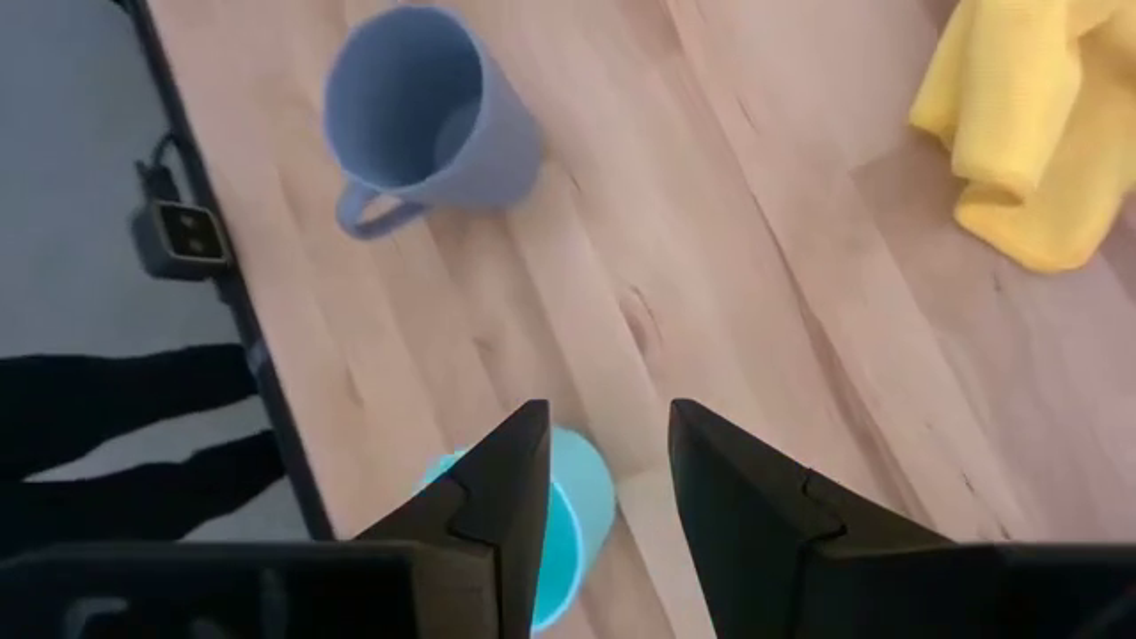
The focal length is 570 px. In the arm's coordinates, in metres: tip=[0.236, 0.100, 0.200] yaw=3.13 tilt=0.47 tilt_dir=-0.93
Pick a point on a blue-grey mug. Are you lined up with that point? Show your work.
Blue-grey mug: pixel (432, 132)
Where the gripper would land: (700, 361)
Gap right in the picture ≈ -0.158 m
Gap up in the picture ≈ 0.138 m
Picture right, in the arm's axes = (cos(yaw), sin(yaw)) = (cos(3.13), sin(3.13)) = (-1.000, 0.012)
Picture up, in the arm's axes = (-sin(yaw), cos(yaw)) = (-0.012, -1.000)
Move = gap right * picture right + gap up * picture up = -0.158 * (-1.000, 0.012) + 0.138 * (-0.012, -1.000) = (0.156, -0.140) m
Goal = tip + move = (0.236, 0.100) + (0.156, -0.140) = (0.392, -0.040) m
Distance to move = sqrt(0.156^2 + (-0.140)^2) = 0.210 m
Lined up (within 0.02 m)? 0.210 >= 0.02, so no
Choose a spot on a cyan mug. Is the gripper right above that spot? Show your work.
Cyan mug: pixel (581, 487)
Where the gripper would land: (700, 361)
Gap right in the picture ≈ -0.050 m
Gap up in the picture ≈ -0.056 m
Picture right, in the arm's axes = (cos(yaw), sin(yaw)) = (cos(3.13), sin(3.13)) = (-1.000, 0.012)
Picture up, in the arm's axes = (-sin(yaw), cos(yaw)) = (-0.012, -1.000)
Move = gap right * picture right + gap up * picture up = -0.050 * (-1.000, 0.012) + (-0.056) * (-0.012, -1.000) = (0.051, 0.055) m
Goal = tip + move = (0.236, 0.100) + (0.051, 0.055) = (0.287, 0.155) m
Distance to move = sqrt(0.051^2 + 0.055^2) = 0.075 m
Lined up (within 0.02 m)? 0.075 >= 0.02, so no
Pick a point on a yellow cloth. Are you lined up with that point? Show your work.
Yellow cloth: pixel (1026, 94)
Where the gripper would land: (700, 361)
Gap right in the picture ≈ 0.132 m
Gap up in the picture ≈ 0.112 m
Picture right, in the arm's axes = (cos(yaw), sin(yaw)) = (cos(3.13), sin(3.13)) = (-1.000, 0.012)
Picture up, in the arm's axes = (-sin(yaw), cos(yaw)) = (-0.012, -1.000)
Move = gap right * picture right + gap up * picture up = 0.132 * (-1.000, 0.012) + 0.112 * (-0.012, -1.000) = (-0.133, -0.110) m
Goal = tip + move = (0.236, 0.100) + (-0.133, -0.110) = (0.103, -0.010) m
Distance to move = sqrt((-0.133)^2 + (-0.110)^2) = 0.173 m
Lined up (within 0.02 m)? 0.173 >= 0.02, so no
